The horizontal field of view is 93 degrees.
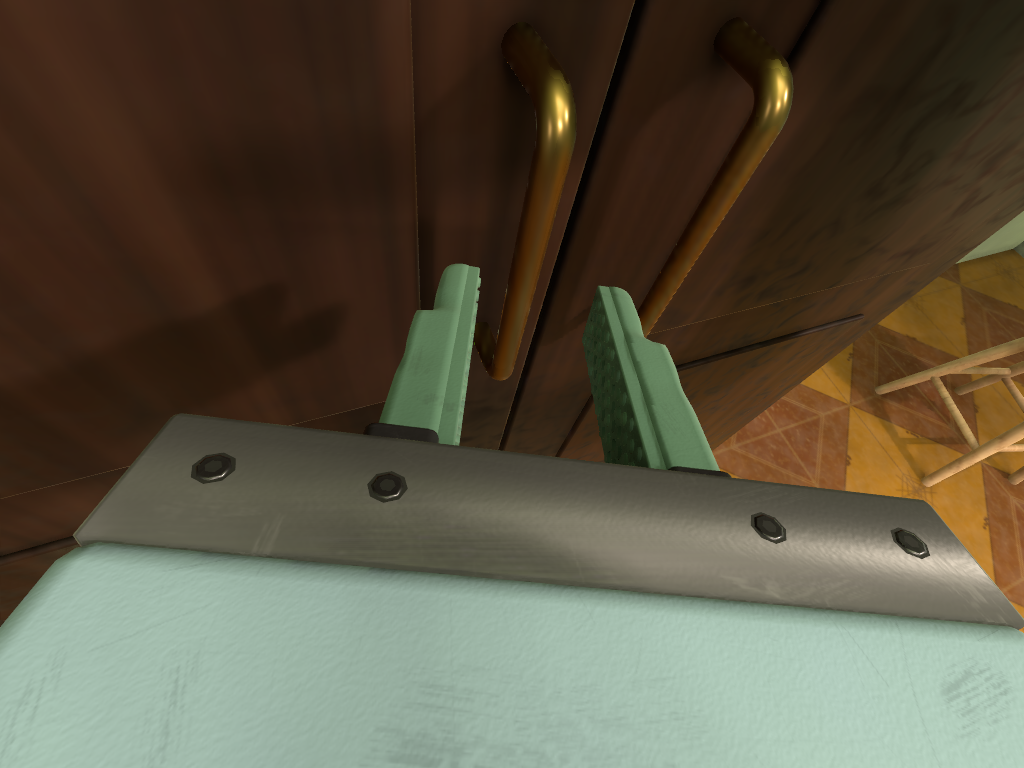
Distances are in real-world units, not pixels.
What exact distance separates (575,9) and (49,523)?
1.266ft

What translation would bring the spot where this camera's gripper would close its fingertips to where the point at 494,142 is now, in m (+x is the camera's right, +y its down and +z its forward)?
(-0.013, -0.065, 0.029)

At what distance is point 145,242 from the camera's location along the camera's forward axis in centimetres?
15.7

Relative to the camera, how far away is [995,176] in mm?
345

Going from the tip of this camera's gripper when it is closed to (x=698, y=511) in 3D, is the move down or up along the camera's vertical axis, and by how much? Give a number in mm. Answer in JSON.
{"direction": "down", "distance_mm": 42}

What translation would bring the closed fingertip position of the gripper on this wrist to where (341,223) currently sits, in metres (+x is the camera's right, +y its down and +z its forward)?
(-0.070, -0.034, 0.028)

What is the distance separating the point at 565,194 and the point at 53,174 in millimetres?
173

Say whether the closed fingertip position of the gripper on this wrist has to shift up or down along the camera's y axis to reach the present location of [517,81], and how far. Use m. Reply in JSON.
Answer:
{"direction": "up", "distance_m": 0.077}

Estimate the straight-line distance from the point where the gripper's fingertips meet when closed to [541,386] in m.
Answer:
0.234

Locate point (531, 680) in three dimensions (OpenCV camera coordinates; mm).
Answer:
(2, 27, 45)

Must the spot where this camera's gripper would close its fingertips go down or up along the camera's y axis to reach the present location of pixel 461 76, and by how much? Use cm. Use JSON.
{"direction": "up", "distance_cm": 7.4}

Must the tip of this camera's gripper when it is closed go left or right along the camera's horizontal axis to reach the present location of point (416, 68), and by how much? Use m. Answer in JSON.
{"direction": "left", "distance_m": 0.036}

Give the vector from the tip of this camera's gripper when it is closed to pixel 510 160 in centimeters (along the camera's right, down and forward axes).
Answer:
(-0.7, -6.3, 3.8)

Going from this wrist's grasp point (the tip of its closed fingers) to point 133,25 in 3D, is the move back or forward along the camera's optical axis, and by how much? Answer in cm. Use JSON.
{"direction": "back", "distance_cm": 3.9}

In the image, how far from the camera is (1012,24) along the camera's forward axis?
218 millimetres

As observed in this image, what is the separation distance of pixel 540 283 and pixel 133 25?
0.187 meters

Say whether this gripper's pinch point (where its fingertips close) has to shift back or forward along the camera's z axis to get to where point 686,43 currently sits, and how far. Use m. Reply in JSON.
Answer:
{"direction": "forward", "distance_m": 0.023}

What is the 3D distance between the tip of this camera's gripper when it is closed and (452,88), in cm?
7.6

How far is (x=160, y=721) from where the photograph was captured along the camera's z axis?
38mm

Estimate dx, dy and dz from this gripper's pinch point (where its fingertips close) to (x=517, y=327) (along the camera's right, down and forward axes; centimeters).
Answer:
(-0.4, -0.1, 6.6)
